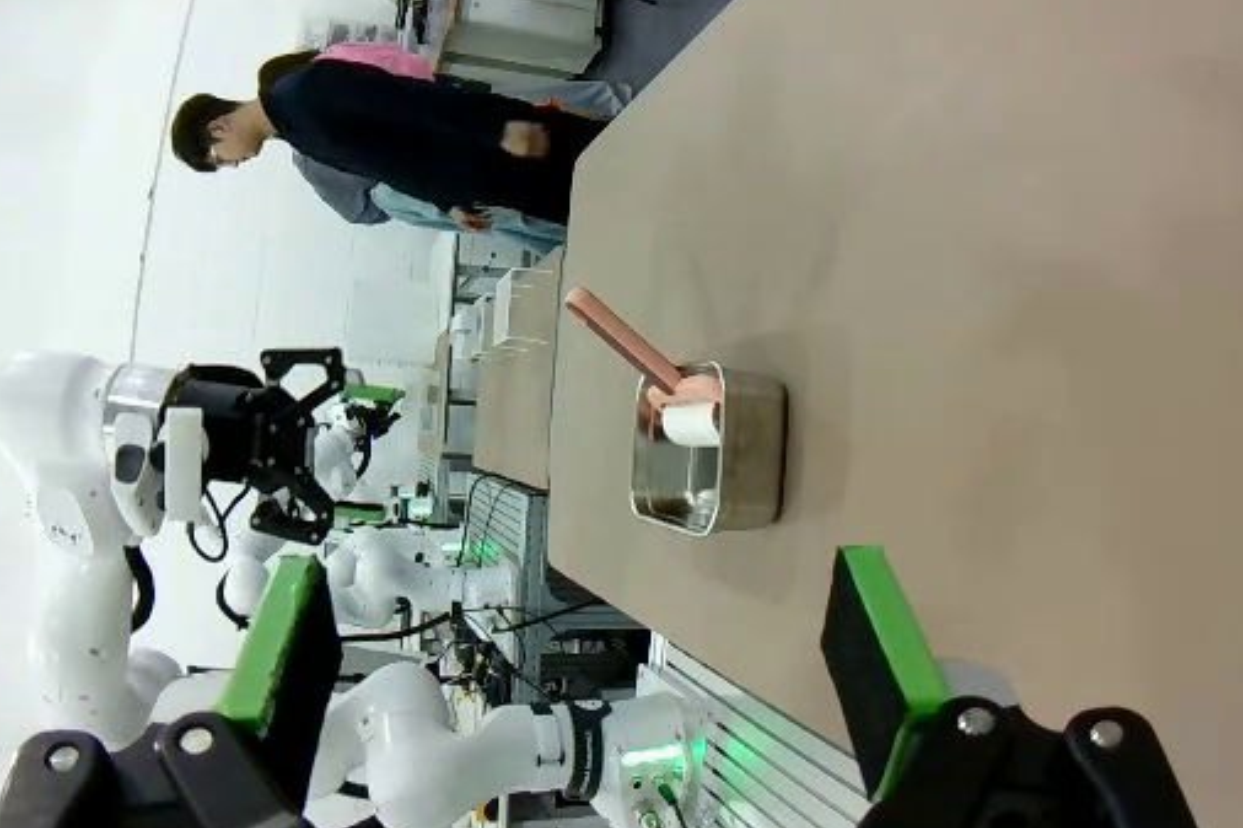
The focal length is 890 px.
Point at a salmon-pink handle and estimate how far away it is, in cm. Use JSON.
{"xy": [585, 305], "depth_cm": 68.0}
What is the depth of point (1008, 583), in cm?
39.6
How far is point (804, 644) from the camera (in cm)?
57.0
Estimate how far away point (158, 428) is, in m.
0.577
